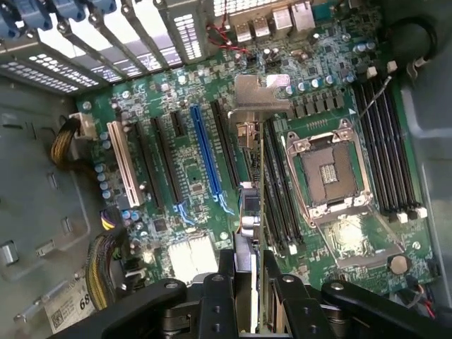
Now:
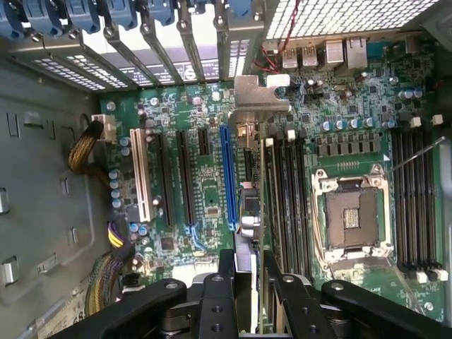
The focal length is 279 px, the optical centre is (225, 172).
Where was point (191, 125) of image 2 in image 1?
[163, 111]
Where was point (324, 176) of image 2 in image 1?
[296, 137]
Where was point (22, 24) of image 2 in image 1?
out of view
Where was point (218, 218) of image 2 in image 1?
[203, 194]
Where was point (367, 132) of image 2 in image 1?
[330, 90]
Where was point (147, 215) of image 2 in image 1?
[136, 200]
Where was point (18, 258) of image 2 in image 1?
[15, 242]
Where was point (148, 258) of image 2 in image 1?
[145, 242]
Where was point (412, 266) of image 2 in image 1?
[393, 209]
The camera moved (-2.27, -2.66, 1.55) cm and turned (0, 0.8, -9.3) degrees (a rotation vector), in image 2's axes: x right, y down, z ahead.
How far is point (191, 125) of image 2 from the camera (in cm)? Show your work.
In image 1: (163, 111)
Lens distortion: small
With the camera's turn undone = (163, 111) rotated by (0, -0.8, 9.3) degrees = (170, 101)
Parallax in y = 101 - 125 = -24 px
Pixels from centre = 101 - 172 = -71 px
Depth = (focal length * move down - pixels from centre * move ahead) / parallax = (279 * (-2.66) - (-71) * 1.55) / (-24) = (-742.14 - (-110.05)) / (-24) = -632.09 / (-24) = 26.3 cm
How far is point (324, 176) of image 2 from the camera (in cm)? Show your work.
In image 1: (296, 137)
Lens distortion: small
With the camera's turn undone = (296, 137) rotated by (0, -0.8, 9.3) degrees = (297, 149)
Parallax in x = 297 - 324 = -27 px
Pixels from centre = 297 - 225 = 72 px
Depth = (focal length * move right - pixels from centre * move ahead) / parallax = (279 * (-2.27) - 72 * 1.55) / (-27) = (-633.33 - 111.6) / (-27) = -744.93 / (-27) = 27.6 cm
